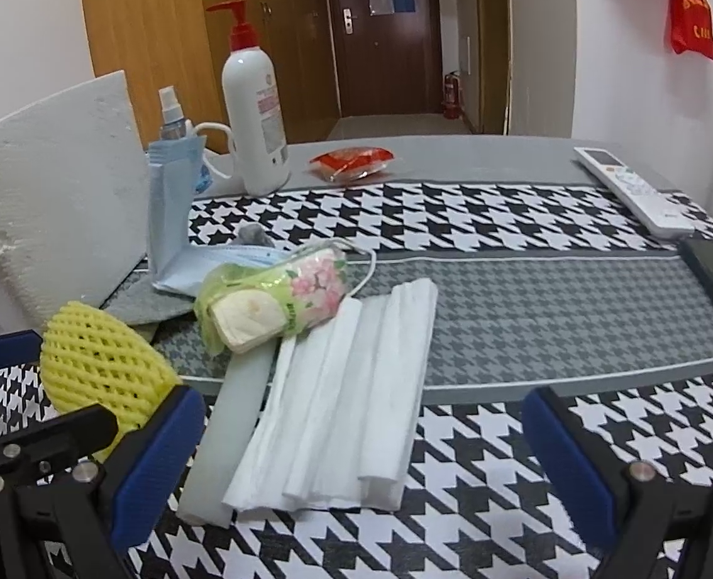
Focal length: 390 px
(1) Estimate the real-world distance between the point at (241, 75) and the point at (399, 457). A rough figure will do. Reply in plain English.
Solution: The estimated distance from the point at (399, 457) to the point at (241, 75) is 329 mm.
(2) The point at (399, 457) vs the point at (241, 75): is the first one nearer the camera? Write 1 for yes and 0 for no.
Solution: 1
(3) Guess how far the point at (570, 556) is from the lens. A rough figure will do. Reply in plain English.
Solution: The distance from the camera to the point at (570, 556) is 101 mm.
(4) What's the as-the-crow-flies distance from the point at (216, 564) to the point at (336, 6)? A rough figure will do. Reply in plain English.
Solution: The distance of the point at (216, 564) from the point at (336, 6) is about 3939 mm.
